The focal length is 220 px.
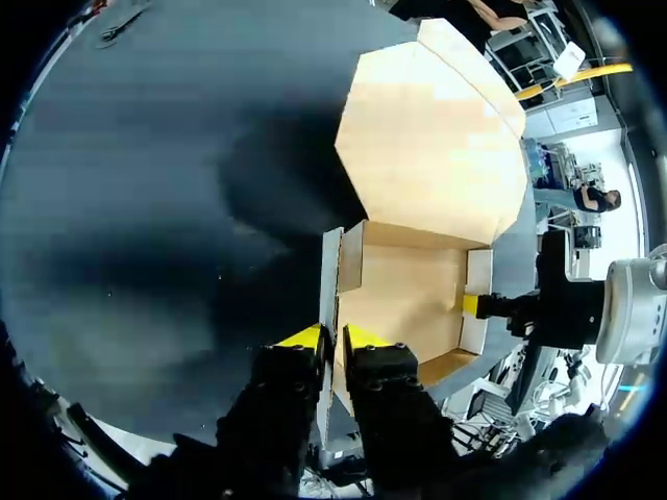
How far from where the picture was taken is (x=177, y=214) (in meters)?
0.125

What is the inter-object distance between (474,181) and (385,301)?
0.134 m

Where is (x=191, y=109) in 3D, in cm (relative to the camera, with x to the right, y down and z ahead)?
(-11.7, -10.9, 12.5)

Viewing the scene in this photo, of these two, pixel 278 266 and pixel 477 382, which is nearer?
pixel 278 266

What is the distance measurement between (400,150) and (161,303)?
0.633 feet

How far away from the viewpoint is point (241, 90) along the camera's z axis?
0.467ft

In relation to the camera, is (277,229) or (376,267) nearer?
(277,229)

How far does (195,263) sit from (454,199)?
0.202 metres

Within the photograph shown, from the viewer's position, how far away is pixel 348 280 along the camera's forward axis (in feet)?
0.420

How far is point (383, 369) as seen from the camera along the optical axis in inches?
2.78

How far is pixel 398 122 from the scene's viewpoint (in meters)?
0.115

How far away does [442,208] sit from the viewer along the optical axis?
15.8cm

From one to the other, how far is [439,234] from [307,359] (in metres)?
0.148

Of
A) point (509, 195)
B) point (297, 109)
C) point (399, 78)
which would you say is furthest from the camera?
point (509, 195)

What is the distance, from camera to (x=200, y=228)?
0.132 metres

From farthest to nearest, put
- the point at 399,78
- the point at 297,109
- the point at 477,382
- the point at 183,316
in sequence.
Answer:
1. the point at 477,382
2. the point at 297,109
3. the point at 183,316
4. the point at 399,78

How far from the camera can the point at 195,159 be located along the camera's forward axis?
129 mm

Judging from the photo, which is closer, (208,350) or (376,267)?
(208,350)

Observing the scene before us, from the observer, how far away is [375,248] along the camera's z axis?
0.611ft

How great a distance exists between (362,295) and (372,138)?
0.122 metres

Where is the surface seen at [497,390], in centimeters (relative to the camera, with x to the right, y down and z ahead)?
(101.8, 91.5, 86.2)

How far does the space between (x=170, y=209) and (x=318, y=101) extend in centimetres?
15.5

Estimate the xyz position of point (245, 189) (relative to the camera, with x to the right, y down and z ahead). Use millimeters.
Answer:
(-65, -40, 146)
